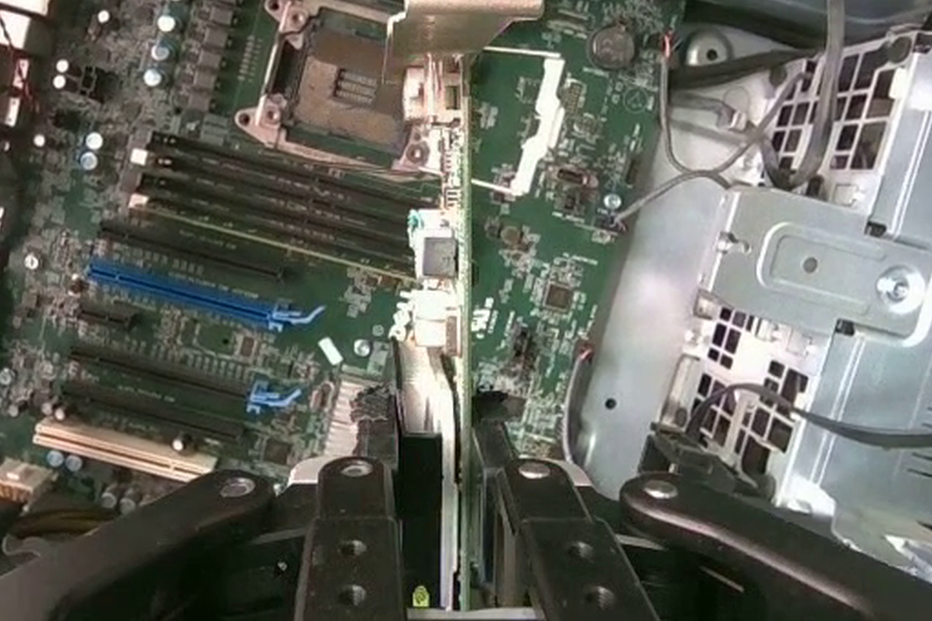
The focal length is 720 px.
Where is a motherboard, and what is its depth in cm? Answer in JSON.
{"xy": [234, 187], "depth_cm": 34.2}
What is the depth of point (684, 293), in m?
0.370
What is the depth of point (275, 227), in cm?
34.4
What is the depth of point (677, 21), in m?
0.346
